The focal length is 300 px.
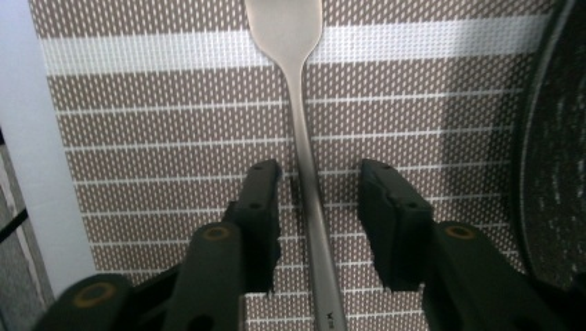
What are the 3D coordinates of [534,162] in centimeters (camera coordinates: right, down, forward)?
(7.2, -0.1, 8.8)

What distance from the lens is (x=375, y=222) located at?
0.082m

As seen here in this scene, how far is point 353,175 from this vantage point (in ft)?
0.364

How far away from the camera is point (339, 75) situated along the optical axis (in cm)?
10.0

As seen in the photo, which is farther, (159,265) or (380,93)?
(159,265)

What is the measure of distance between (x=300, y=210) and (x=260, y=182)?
39mm

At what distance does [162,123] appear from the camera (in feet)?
0.340

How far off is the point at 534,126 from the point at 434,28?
0.042 meters

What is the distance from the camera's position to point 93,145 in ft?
0.347

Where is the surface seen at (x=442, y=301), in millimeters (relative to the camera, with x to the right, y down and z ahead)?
(31, 28, 62)

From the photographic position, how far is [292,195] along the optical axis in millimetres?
113

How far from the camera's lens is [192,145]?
10.7cm

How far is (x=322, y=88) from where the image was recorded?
0.101m

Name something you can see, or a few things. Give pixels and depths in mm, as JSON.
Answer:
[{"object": "striped mat", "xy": [159, 138], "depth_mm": 105}]

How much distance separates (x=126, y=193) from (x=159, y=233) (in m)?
0.020

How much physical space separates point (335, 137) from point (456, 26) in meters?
0.052

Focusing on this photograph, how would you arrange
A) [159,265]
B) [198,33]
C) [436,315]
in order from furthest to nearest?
[159,265] → [198,33] → [436,315]

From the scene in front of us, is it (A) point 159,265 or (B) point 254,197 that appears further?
(A) point 159,265
